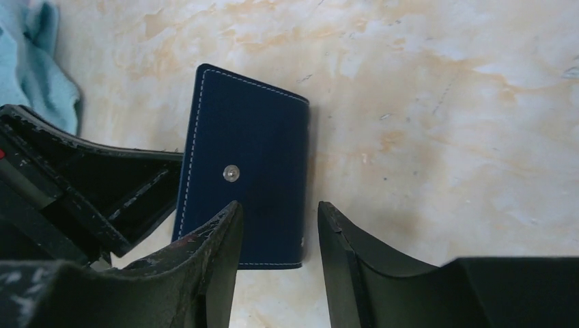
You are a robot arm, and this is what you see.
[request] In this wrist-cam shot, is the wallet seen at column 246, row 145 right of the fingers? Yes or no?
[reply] no
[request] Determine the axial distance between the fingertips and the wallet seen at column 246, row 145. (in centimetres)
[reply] Close to 3.2 cm.
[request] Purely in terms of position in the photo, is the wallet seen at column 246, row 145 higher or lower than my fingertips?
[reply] The wallet seen at column 246, row 145 is higher in the photo.
